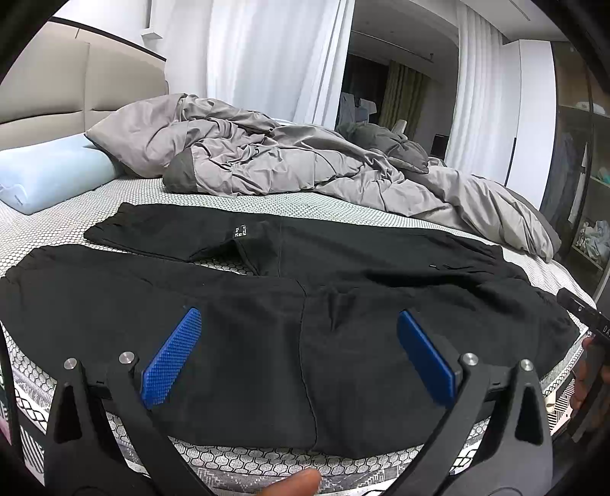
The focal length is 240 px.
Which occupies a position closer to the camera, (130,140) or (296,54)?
(130,140)

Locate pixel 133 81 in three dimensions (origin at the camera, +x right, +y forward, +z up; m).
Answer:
(-0.944, 0.852, 0.943)

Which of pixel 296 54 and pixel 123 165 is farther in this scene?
pixel 296 54

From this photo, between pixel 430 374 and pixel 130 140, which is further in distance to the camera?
pixel 130 140

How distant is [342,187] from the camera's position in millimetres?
788

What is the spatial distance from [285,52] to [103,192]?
197.4cm

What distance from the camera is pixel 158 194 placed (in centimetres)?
58.9

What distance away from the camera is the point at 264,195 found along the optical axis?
0.74 metres

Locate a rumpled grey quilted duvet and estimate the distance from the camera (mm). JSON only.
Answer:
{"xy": [290, 164], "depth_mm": 821}

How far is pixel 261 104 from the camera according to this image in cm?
184.7

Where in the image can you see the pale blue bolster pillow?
(46, 172)

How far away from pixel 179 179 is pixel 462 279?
74.3cm

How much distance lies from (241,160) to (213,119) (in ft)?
0.90

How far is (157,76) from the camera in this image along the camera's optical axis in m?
1.05

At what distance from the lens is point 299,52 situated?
1593 mm

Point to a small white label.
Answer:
(240, 231)

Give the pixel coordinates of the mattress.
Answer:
(69,218)

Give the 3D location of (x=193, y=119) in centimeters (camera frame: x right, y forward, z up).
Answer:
(-43.6, 82.0, 52.6)

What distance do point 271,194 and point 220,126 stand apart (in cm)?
42.5

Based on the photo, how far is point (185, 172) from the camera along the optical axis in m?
0.62

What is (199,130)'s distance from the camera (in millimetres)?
789
